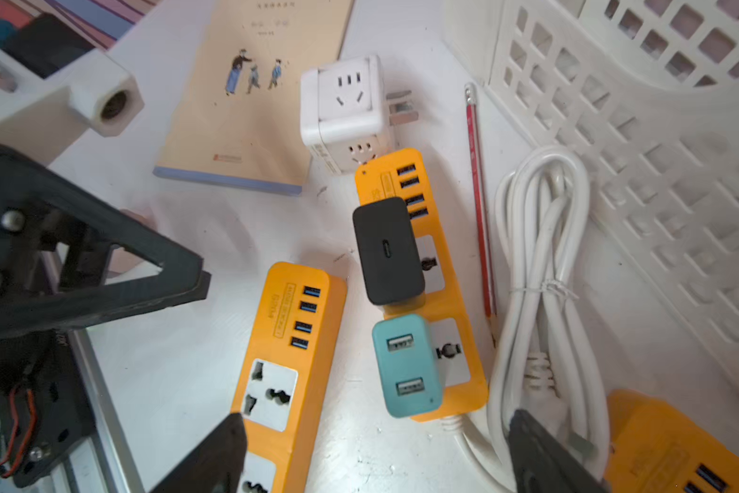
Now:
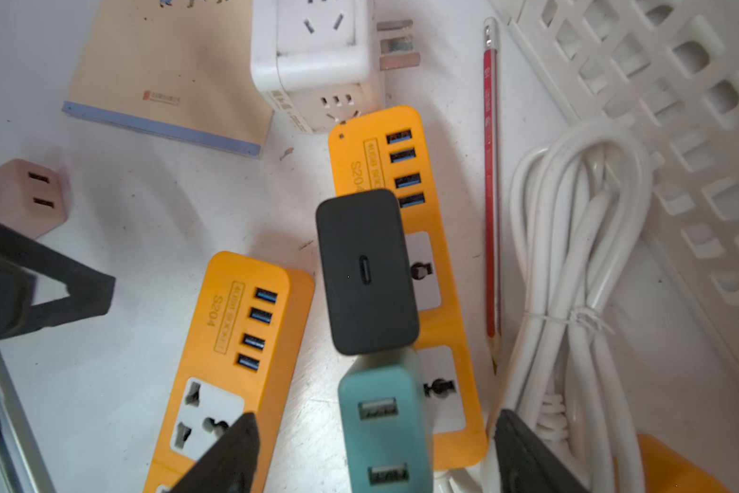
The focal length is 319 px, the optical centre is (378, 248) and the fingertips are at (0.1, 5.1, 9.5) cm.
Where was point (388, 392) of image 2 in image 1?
[406, 330]
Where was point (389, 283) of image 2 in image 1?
[404, 256]
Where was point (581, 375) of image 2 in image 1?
[555, 330]
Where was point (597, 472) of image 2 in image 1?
[574, 404]
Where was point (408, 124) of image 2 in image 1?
[412, 160]
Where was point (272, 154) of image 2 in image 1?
[310, 192]
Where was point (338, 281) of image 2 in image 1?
[369, 257]
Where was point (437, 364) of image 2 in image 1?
[445, 333]
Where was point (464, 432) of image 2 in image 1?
[469, 383]
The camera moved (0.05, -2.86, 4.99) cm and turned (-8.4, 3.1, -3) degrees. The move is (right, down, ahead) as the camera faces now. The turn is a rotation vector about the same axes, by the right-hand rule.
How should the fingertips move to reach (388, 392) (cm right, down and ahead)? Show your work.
In image 1: (406, 330)
Lens distortion: small
Corrected for the turn = (406, 330) rotated by (8.4, -3.1, 3) degrees = (385, 282)
Shift in y = 282 - 392 = -110 px
Pixels from centre = 282 - 248 = 34 px
Depth = (focal length × move down - pixels from centre × move ahead) / shift = (319 × (-2.86) - 34 × 4.99) / (-110) = (-912.34 - 169.66) / (-110) = -1082 / (-110) = 9.8 cm
Right of the camera ≈ 0.3 cm
Down from the camera ≈ 4.1 cm
From the fingertips = (right, down, depth) - fingertips = (0.3, 4.1, 9.8) - (0.1, 5.1, 9.5) = (0.2, -1.0, 0.3) cm
Between the fingers? maybe
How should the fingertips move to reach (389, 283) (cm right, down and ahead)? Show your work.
In image 1: (404, 256)
Lens distortion: small
Corrected for the turn = (404, 256) rotated by (8.4, -3.1, 3) degrees = (388, 210)
Shift in y = 210 - 283 = -73 px
Pixels from centre = 210 - 248 = -38 px
Depth = (focal length × move down - pixels from centre × move ahead) / shift = (319 × (-2.86) - (-38) × 4.99) / (-73) = (-912.34 - (-189.62)) / (-73) = -722.72 / (-73) = 9.9 cm
Right of the camera = (x - centre x) × depth / focal length = (389 - 378) × 9.9 / 319 = 0.3 cm
Down from the camera = (y - centre y) × depth / focal length = (283 - 248) × 9.9 / 319 = 1.1 cm
From the fingertips = (right, down, depth) - fingertips = (0.3, 1.1, 9.9) - (0.1, 5.1, 9.5) = (0.2, -4.0, 0.4) cm
Between the fingers? no
